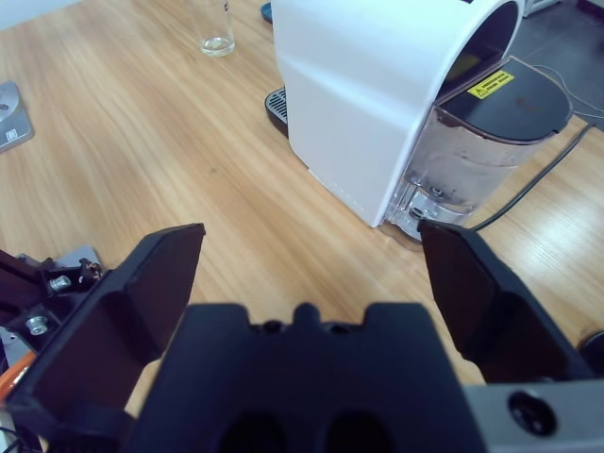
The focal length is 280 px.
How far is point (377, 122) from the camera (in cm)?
23.5
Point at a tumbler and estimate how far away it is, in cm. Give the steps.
Pixel: (217, 28)
Endpoints: (194, 30), (231, 24)
Apparent size = √((231 - 194)² + (30 - 24)²) = 37 px
Physical size ≈ 6.7 cm
Distance = focal length × physical size / apparent size = 280 × 6.7 / 37 = 50.7 cm
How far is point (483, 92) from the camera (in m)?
0.199
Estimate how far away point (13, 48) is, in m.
0.552
